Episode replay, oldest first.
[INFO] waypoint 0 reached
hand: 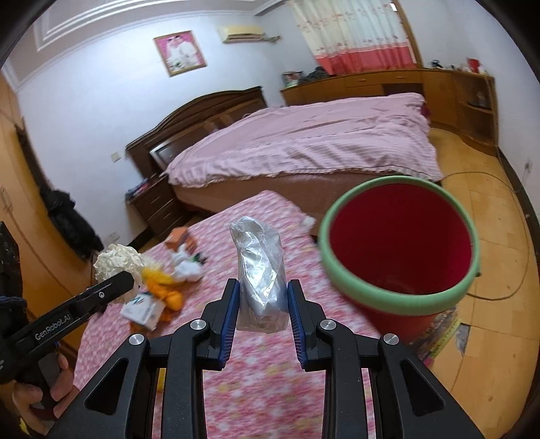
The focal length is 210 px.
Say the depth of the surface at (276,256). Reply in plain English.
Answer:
Maybe 4.9 in.
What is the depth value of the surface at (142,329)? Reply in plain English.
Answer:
It's roughly 10.9 in from the lens.
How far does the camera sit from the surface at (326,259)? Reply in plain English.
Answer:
I'd say 9.6 in.
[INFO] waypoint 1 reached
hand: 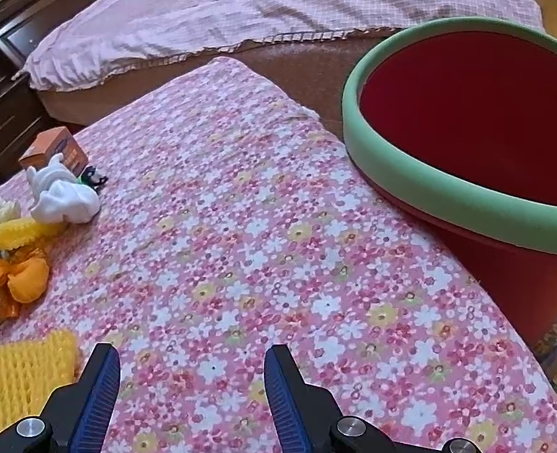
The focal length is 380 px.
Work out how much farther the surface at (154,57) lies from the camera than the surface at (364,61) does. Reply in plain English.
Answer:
The surface at (154,57) sits 26.7 in further back.
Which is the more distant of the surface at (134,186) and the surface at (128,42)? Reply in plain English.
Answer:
The more distant is the surface at (128,42).
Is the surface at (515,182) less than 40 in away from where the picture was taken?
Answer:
Yes.
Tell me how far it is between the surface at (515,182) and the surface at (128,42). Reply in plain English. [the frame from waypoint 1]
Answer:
I'd say 44.9 in.
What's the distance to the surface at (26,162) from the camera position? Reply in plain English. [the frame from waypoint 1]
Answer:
Its depth is about 12.4 in.
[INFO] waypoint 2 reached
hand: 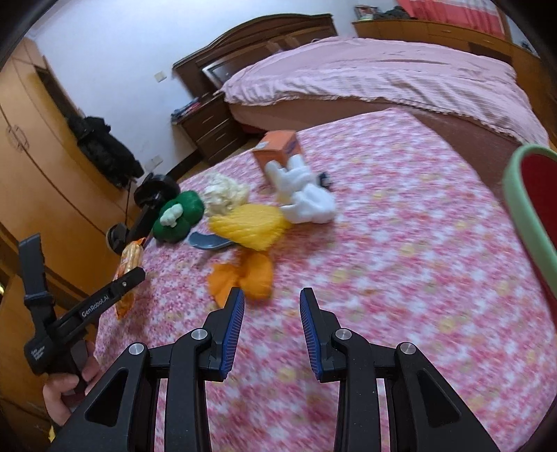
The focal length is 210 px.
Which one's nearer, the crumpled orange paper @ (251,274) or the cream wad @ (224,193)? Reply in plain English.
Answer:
That's the crumpled orange paper.
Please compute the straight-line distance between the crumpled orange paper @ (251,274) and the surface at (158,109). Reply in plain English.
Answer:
Best guess: 78.4 in.
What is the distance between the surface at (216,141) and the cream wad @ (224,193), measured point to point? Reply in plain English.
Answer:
Best guess: 64.2 in.
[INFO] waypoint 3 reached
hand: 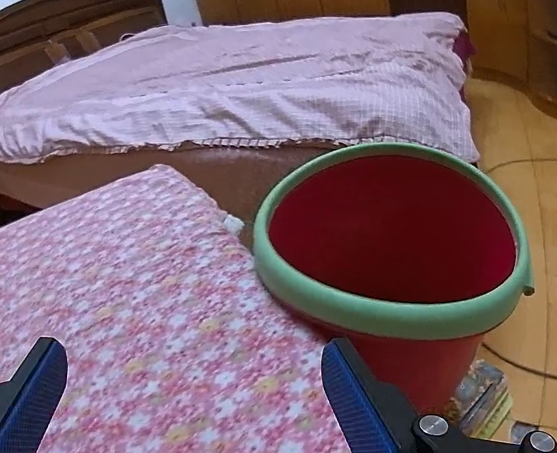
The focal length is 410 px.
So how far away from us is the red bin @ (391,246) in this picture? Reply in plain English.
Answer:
Approximately 18.2 in.
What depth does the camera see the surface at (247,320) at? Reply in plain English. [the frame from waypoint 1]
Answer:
I'd estimate 7.2 in.
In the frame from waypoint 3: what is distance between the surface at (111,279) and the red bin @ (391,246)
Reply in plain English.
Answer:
Estimated: 12.1 in.
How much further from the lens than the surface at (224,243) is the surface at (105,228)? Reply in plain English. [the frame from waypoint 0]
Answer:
Depth difference is 49.3 in.
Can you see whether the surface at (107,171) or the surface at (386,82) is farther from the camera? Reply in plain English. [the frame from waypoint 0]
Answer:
The surface at (386,82) is deeper.
